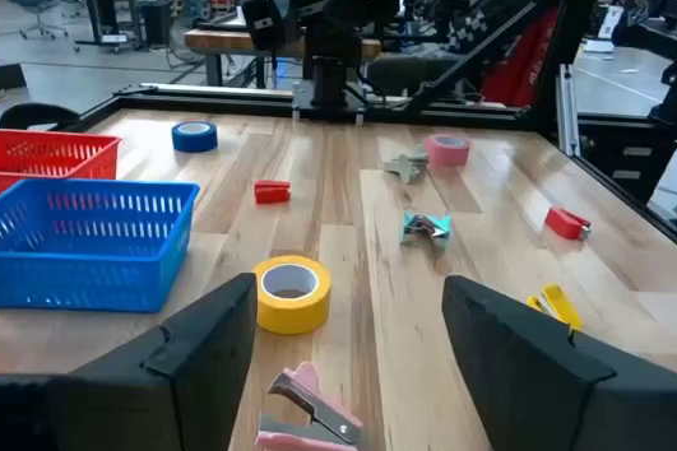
the yellow tape roll at (293, 278) depth (from camera) = 12.6 inches
sideways alignment to the yellow tape roll at (293, 278) = 1.1 inches left
the blue basket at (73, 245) lateral displacement from the jaws = 9.0 inches left
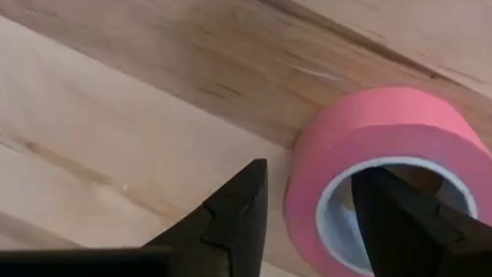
the pink tape roll depth (from camera) = 3.3 inches
sideways alignment to the pink tape roll = 0.6 inches right
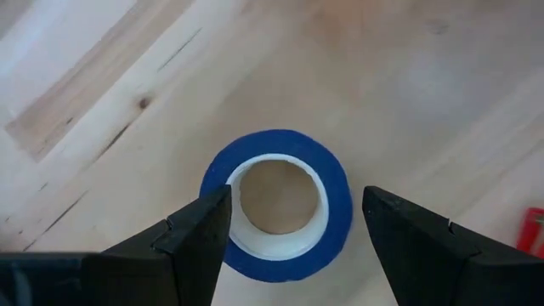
the blue tape roll depth (from camera) = 4.1 inches
sideways alignment to the blue tape roll = 0.4 inches left
